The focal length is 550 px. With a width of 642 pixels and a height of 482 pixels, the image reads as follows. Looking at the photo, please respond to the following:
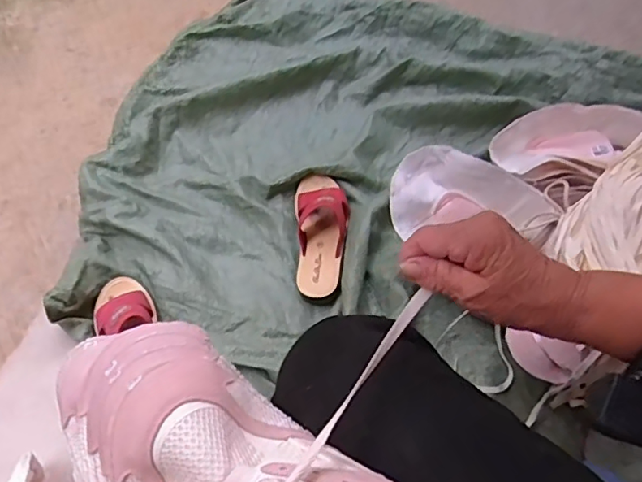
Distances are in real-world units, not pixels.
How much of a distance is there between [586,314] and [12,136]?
1.030 m

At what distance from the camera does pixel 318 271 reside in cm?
85.1

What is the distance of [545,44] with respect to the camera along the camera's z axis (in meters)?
1.101

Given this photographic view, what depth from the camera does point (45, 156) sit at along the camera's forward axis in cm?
99.6

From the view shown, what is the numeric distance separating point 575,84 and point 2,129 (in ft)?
3.536

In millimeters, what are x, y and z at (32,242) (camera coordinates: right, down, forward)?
(-476, 3, 906)

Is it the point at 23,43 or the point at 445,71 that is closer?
the point at 445,71

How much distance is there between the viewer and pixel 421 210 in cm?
79.4

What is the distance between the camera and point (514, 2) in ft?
4.043

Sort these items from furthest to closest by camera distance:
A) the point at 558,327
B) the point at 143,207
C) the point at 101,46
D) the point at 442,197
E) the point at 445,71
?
the point at 101,46 > the point at 445,71 > the point at 143,207 > the point at 442,197 > the point at 558,327

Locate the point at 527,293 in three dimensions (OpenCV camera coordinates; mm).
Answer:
(124, 31, 329)

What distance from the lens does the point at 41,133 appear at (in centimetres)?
102.0

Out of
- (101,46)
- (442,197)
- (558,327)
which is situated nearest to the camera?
(558,327)

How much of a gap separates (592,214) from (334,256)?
37.1cm

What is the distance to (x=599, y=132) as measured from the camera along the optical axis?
33.19 inches

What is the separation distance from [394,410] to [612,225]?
441 millimetres

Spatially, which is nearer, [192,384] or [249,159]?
[192,384]

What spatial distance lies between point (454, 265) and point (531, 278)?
0.154 feet

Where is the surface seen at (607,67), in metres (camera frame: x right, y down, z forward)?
(0.561, -0.340, 1.075)

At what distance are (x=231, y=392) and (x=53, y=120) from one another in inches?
35.35

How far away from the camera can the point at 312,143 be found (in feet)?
3.312

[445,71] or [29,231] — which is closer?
[29,231]

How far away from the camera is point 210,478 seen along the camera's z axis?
278mm
